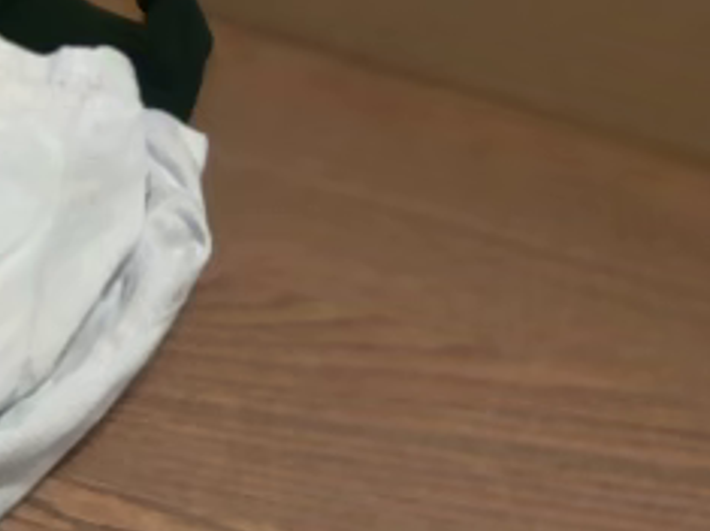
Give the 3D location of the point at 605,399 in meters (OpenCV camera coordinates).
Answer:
(0.102, 0.054, 0.414)

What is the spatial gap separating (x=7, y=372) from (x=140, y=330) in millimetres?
51

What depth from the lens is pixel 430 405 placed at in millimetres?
378

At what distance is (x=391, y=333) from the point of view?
0.406m

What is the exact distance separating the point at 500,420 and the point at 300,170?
6.65 inches

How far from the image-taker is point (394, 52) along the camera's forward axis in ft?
2.024

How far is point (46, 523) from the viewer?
0.285 meters

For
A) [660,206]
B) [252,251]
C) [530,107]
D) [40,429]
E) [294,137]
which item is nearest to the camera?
[40,429]

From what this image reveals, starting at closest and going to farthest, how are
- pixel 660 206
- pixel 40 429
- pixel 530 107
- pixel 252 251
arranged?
pixel 40 429
pixel 252 251
pixel 660 206
pixel 530 107

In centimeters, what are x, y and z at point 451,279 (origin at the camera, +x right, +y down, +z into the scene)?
(4.3, 0.5, 45.1)

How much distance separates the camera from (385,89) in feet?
1.948

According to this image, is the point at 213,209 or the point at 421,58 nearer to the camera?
the point at 213,209

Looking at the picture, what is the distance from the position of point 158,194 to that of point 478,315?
0.491 feet

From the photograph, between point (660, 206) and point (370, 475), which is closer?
point (370, 475)

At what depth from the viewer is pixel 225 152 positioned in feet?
1.572

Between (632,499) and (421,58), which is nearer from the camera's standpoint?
(632,499)

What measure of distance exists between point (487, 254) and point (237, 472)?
0.653ft

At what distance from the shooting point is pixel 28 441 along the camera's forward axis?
0.918 feet

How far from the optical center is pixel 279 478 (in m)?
0.326

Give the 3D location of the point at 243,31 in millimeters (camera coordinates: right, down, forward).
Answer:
(-71, -147, 604)

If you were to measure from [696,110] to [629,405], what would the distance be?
0.939ft

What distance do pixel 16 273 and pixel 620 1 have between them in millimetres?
413

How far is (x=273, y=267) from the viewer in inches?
16.45
